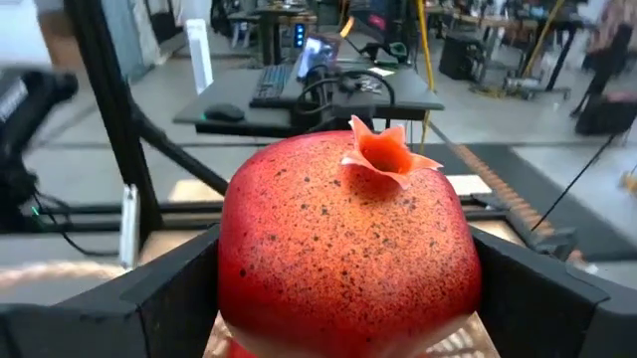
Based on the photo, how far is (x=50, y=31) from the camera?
403.0 cm

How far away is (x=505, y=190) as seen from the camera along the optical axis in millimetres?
2296

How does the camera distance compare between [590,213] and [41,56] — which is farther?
[41,56]

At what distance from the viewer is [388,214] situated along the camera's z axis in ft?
0.259

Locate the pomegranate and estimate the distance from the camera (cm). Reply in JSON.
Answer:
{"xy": [343, 239], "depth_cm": 7.5}

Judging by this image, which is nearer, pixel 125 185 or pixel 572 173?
pixel 125 185

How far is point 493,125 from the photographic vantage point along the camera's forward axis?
10.796 ft

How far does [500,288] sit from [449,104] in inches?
160.04

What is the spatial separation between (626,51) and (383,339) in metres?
4.697

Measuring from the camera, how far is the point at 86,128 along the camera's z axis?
9.701 feet

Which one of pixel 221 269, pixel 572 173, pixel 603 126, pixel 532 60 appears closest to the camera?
pixel 221 269

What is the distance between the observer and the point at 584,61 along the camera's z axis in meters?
3.763

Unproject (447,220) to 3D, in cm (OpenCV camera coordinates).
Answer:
(3.4, 1.0, 8.4)

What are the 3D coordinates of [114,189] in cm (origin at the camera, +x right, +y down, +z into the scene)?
(-138.2, 5.8, 219.9)

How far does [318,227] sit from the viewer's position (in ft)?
0.250

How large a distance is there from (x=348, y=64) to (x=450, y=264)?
1164 mm

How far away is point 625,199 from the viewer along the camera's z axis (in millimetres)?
2266

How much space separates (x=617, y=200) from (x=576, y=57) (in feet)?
7.984
